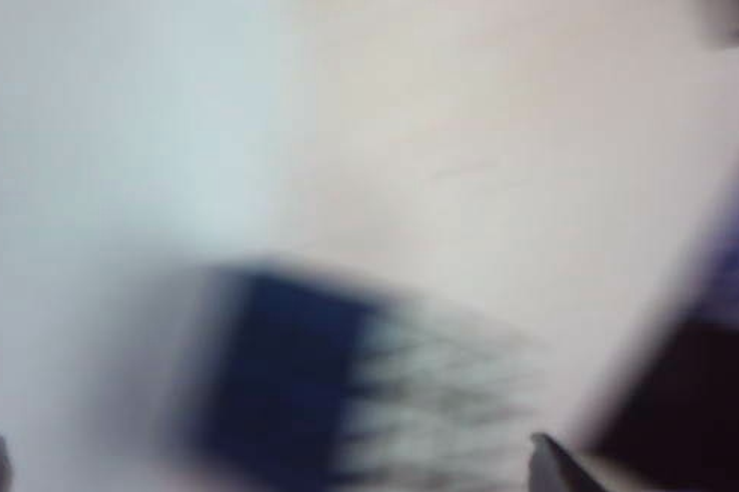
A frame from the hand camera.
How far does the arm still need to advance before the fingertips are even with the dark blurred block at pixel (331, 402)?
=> 35 mm
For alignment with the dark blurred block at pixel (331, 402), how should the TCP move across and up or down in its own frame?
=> 10 mm to the right and 30 mm down
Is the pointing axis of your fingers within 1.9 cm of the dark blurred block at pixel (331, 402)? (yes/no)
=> No
